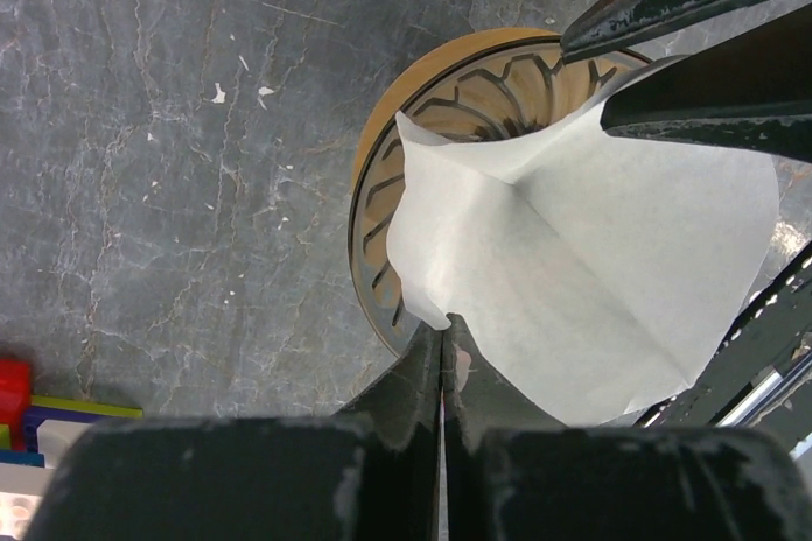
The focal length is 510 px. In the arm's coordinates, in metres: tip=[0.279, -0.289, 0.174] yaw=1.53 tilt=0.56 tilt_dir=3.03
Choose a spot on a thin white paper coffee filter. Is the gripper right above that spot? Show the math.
Thin white paper coffee filter: pixel (580, 237)
Going straight down, the gripper lands at: (431, 206)
Error right in the image: about 0.040 m
Error up in the image: about 0.026 m (measured parallel to the ground, though from here the point appears below the landing spot)
Image right, in the arm's axes = (cos(yaw), sin(yaw)) = (cos(1.53), sin(1.53)) = (0.041, 0.999)
Image up, in the arm's axes = (-sin(yaw), cos(yaw)) = (-0.999, 0.041)
Move = error right * image right + error up * image up = 0.040 * (0.041, 0.999) + 0.026 * (-0.999, 0.041) = (-0.024, 0.041) m
Goal = tip + move = (0.279, -0.289) + (-0.024, 0.041) = (0.255, -0.248) m
Distance to move = sqrt((-0.024)^2 + 0.041^2) = 0.048 m
Lined up (within 0.02 m)? 0.048 >= 0.02, so no
